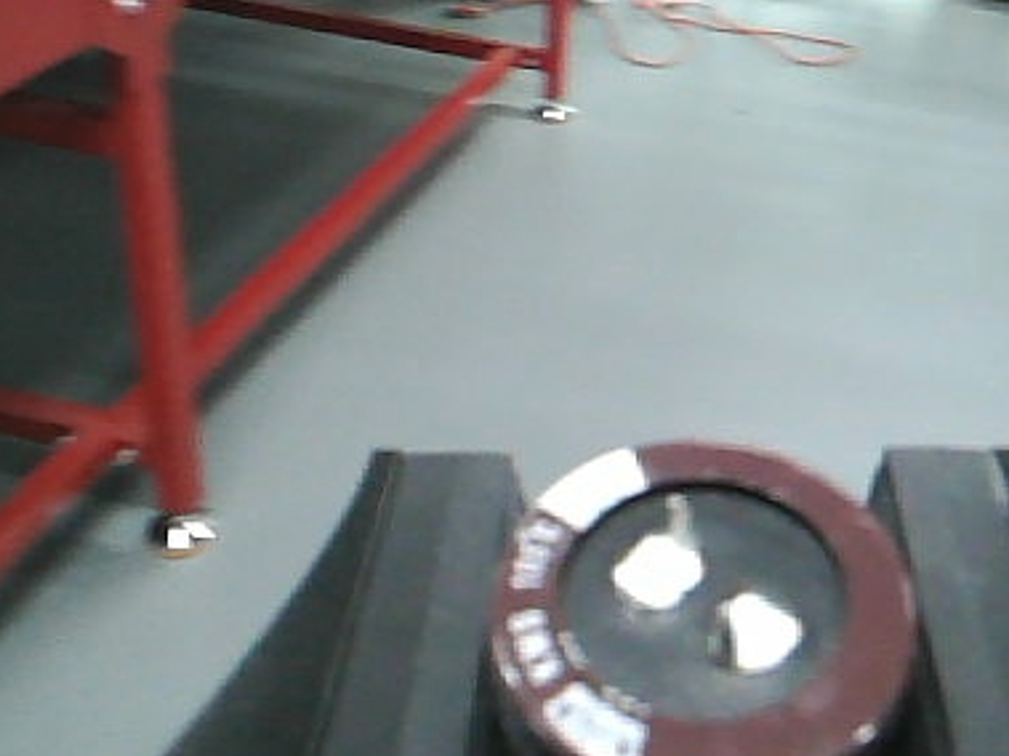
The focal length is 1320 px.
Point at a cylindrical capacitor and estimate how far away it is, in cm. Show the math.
Location: (704, 637)
Opposite edges: (491, 656), (911, 656)
Apparent size = 911 - 491 = 420 px
True size ≈ 2.9 cm
Depth = focal length * true size / apparent size = 1320 * 2.9 / 420 = 9.1 cm
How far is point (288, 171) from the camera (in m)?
2.41
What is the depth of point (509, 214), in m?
2.34
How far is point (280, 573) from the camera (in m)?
1.53
